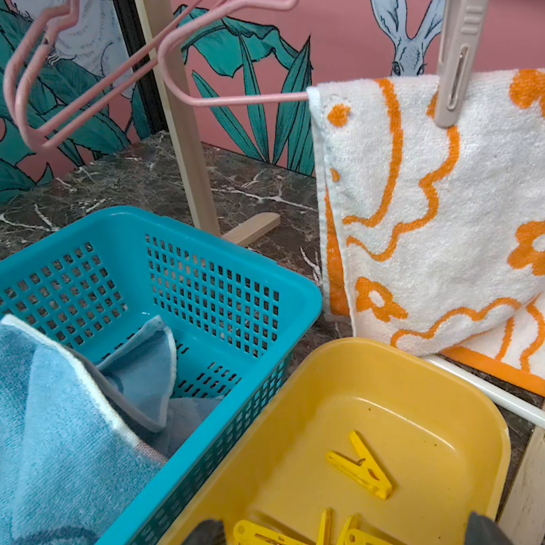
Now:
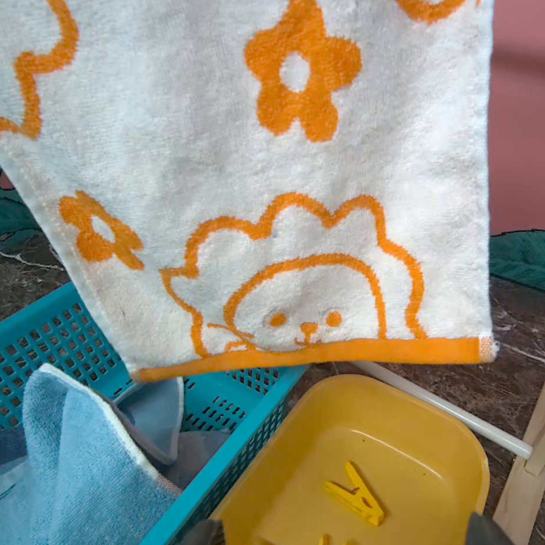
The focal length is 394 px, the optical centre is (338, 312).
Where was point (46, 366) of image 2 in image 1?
[9, 318]
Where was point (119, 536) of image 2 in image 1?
[95, 509]
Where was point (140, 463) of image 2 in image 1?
[118, 427]
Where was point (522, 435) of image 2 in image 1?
[541, 404]
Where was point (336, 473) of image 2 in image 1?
[340, 444]
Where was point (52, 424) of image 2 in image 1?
[19, 384]
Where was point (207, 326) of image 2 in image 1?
moved
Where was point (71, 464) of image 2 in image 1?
[37, 428]
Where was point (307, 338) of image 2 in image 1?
moved
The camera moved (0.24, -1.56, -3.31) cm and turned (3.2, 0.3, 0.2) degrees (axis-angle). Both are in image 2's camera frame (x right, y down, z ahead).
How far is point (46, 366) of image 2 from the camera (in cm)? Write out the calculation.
Same point in image 1: (9, 318)
Lens distortion: small
Corrected for the turn = (9, 318) rotated by (-3.2, -0.3, -0.2) degrees = (5, 341)
Shift in x = 5 - 46 = -41 px
Pixels from centre = 5 - 338 = -333 px
Depth = (focal length · move right - pixels from centre · move ahead) / shift = (394 · 0.24 - (-333) · (-3.31)) / (-41) = (94.56 - 1102.23) / (-41) = -1007.67 / (-41) = 24.6 cm
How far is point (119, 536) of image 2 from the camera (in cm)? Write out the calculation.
Same point in image 1: (95, 509)
Lens distortion: small, but non-square pixels can throw off triangulation
Estimated depth ≈ 22.8 cm
